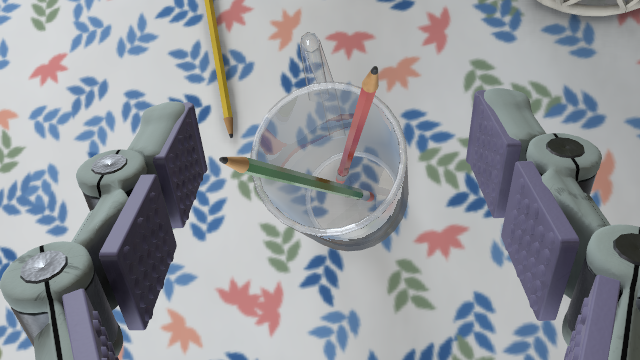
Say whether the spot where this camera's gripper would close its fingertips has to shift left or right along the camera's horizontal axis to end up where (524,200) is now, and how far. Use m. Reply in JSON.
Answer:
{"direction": "right", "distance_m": 0.038}

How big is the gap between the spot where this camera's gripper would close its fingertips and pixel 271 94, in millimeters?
285

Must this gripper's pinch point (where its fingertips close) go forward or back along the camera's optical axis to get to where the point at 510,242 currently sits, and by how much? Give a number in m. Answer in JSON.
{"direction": "back", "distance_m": 0.021}

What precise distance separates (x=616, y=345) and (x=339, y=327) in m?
0.312

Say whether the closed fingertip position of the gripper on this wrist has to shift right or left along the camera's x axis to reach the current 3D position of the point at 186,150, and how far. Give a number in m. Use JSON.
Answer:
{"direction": "left", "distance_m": 0.039}

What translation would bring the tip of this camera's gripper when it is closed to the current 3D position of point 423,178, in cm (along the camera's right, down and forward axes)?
(7.1, 0.6, 24.6)

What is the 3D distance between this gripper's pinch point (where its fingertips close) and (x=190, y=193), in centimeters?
4.0

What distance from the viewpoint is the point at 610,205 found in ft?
1.192

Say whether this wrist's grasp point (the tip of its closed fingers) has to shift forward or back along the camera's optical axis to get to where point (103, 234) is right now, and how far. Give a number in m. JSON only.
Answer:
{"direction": "back", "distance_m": 0.035}

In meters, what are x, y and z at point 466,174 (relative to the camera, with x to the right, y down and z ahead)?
(0.105, -0.004, 0.382)

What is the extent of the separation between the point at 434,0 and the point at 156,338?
331mm

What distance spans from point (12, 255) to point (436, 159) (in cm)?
34.1

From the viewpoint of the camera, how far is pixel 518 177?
11.3 cm

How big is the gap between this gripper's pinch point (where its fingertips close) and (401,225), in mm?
252

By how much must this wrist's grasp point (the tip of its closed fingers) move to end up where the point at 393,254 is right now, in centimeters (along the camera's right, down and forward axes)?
(4.9, 6.0, 24.0)

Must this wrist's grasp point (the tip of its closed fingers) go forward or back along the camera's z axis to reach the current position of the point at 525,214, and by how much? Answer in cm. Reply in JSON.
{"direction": "back", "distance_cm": 3.0}

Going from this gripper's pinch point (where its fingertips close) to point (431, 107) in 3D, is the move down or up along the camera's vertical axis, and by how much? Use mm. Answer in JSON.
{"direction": "up", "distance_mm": 47}

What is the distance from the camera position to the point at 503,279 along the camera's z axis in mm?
365

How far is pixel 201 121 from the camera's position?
420mm

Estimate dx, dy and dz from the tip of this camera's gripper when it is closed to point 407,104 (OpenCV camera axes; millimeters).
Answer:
(62, -50, 258)
